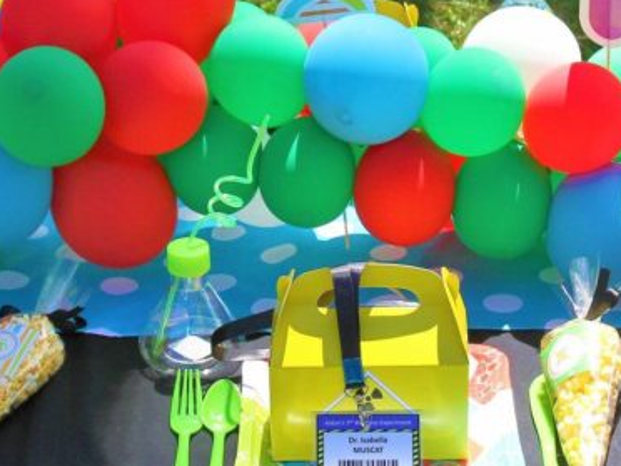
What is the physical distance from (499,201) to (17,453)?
2.77ft

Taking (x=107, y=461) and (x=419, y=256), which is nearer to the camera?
(x=107, y=461)

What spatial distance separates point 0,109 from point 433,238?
0.78m

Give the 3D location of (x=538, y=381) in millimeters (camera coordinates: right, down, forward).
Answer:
(336, 218, 2195)

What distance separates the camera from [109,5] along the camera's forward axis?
7.94 feet

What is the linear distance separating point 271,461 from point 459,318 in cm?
33

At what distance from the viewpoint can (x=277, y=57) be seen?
91.6 inches

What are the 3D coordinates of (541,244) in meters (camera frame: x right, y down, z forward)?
(0.39, 0.02, 2.53)

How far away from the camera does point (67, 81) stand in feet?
7.49

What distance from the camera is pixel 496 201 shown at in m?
2.39

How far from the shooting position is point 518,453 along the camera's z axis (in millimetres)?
2043

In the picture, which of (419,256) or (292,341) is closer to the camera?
(292,341)

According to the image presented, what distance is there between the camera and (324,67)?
230cm

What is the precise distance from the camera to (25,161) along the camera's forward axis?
238cm

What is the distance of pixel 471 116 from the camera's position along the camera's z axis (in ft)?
7.51

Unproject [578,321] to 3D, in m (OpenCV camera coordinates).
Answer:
(0.40, 0.13, 2.21)

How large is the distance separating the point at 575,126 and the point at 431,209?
0.28 meters

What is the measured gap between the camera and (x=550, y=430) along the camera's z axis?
2.11m

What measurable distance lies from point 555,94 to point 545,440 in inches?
21.3

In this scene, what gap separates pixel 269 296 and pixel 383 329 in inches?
20.6
